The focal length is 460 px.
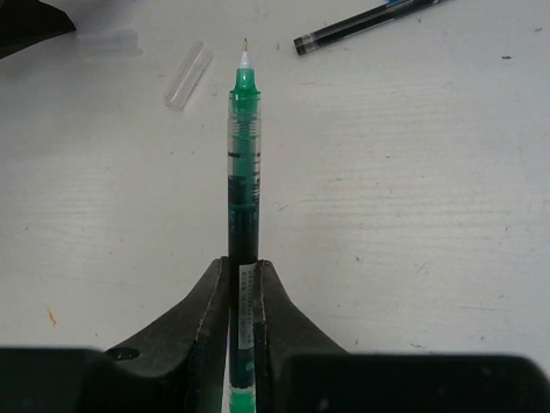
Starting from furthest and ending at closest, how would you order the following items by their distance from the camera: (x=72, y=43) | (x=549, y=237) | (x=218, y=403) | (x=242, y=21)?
(x=72, y=43) > (x=242, y=21) > (x=549, y=237) > (x=218, y=403)

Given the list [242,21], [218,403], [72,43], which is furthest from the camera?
[72,43]

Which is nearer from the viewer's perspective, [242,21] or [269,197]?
[269,197]

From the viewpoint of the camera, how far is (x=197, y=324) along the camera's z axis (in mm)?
91

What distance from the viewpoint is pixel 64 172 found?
29.4 cm

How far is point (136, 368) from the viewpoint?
6.3 cm

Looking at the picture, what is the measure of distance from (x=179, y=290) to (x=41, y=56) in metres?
0.194

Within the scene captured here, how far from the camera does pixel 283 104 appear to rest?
10.68 inches

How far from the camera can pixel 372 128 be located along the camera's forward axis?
25.8 centimetres

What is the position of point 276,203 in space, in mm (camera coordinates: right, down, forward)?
(0, -2, 262)

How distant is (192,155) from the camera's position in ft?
0.911

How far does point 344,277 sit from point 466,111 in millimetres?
111

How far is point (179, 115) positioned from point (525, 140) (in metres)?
0.196

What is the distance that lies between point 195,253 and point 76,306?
8.5cm

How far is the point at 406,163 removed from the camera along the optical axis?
251 mm

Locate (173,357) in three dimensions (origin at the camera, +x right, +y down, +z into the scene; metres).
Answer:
(-0.016, 0.024, 0.072)

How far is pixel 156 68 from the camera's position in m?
0.293

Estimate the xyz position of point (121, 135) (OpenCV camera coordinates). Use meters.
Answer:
(-0.098, -0.045, 0.290)

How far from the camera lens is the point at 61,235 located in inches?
11.31

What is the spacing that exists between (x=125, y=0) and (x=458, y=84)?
22.1 cm

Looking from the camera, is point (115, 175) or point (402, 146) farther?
point (115, 175)

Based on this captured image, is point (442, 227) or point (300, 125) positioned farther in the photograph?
point (300, 125)

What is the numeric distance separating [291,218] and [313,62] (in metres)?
0.094
